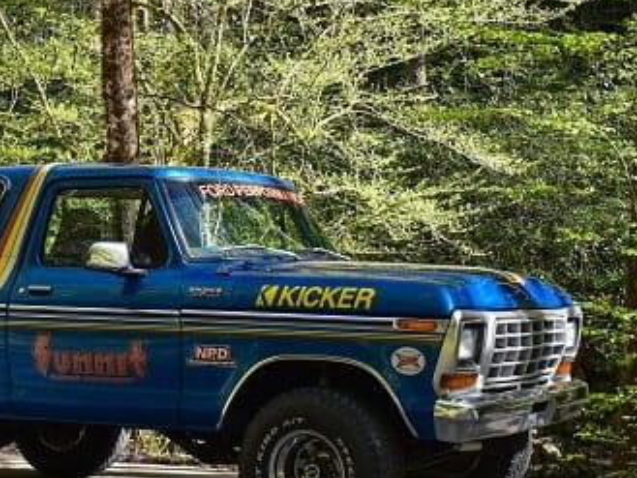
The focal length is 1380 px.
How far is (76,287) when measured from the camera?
842 centimetres

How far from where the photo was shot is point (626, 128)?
1784 cm

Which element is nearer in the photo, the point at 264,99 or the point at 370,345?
the point at 370,345

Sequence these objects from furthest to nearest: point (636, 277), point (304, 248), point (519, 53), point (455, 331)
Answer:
point (519, 53) > point (636, 277) > point (304, 248) > point (455, 331)

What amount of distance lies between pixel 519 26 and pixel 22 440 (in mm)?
11040

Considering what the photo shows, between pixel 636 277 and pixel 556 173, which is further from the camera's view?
pixel 556 173

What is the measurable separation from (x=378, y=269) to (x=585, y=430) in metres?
6.09

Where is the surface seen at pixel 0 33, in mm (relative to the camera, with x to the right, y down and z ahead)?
(-5151, -3337, 22037)

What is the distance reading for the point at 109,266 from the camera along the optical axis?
804cm

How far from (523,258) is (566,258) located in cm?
70

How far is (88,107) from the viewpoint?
65.3ft

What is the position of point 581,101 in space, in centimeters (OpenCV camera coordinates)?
(361, -190, 1938)

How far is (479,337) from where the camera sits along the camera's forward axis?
7551 millimetres

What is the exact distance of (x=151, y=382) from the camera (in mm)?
8156

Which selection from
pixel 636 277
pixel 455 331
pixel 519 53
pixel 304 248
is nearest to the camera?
pixel 455 331

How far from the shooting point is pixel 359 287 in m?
7.62

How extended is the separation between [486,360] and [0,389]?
10.3 ft

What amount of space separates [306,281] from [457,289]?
0.86 meters

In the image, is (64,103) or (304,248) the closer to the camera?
(304,248)

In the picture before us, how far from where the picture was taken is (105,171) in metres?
8.66

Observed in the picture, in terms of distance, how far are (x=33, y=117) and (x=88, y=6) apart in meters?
2.24

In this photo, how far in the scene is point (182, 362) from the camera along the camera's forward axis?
8070mm

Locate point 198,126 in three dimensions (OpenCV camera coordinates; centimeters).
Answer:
(-159, -149, 1820)
